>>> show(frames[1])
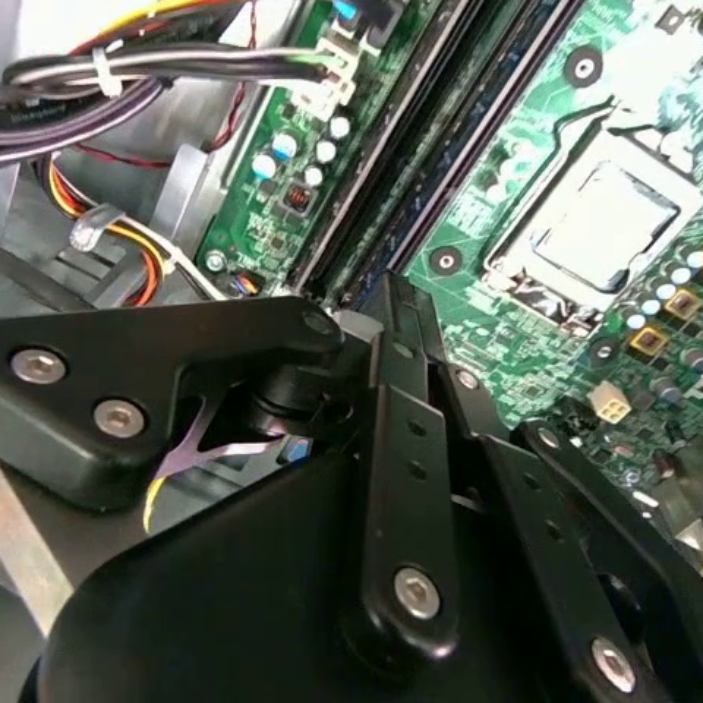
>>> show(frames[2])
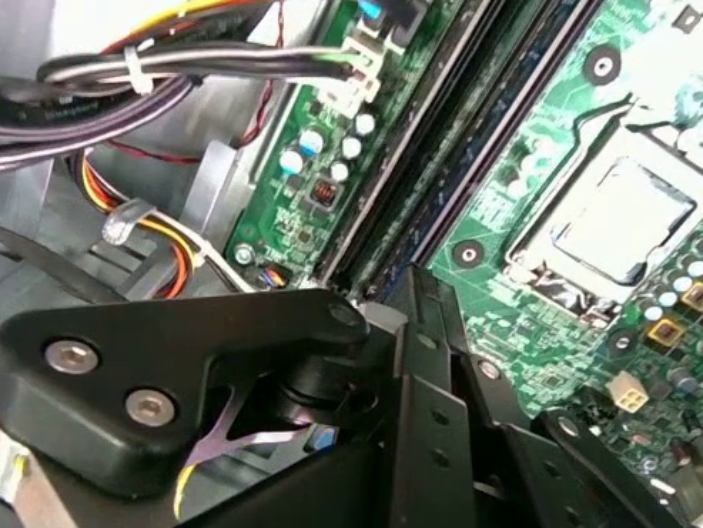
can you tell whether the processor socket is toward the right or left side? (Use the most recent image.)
right
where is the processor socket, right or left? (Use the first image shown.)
right
